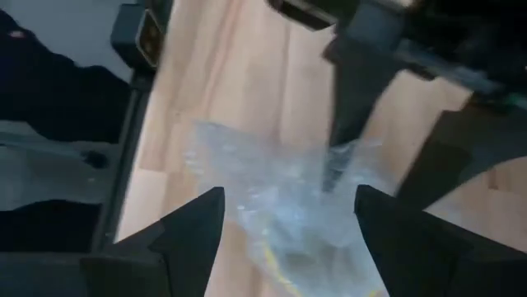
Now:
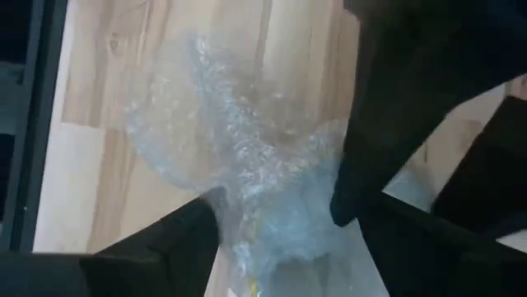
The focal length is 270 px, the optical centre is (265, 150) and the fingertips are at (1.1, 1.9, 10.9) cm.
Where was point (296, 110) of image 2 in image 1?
[309, 158]
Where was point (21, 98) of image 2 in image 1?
[116, 154]
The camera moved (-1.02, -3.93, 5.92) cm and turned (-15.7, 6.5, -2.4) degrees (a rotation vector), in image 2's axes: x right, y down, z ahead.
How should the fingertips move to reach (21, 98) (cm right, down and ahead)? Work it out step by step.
Same point in image 1: (116, 154)
Lens distortion: small
Corrected for the turn = (116, 154) rotated by (15.7, -6.5, 2.4) degrees = (68, 68)
Parallax in x = 68 − 21 = 47 px
Pixels from centre = 68 − 265 = -197 px
Depth = (focal length × move right − pixels from centre × move ahead) ÷ parallax = (270 × (-1.02) − (-197) × 5.92) ÷ 47 = (-275.4 − (-1166.24)) ÷ 47 = 890.84 ÷ 47 = 19.0 cm
Right of the camera ≈ -17.4 cm
Down from the camera ≈ -3.7 cm
From the fingertips = (right, down, depth) − fingertips = (-17.4, -3.7, 19.0) − (1.1, 1.9, 10.9) = (-18.5, -5.6, 8.1) cm
Would the fingertips close on that exact spot? no
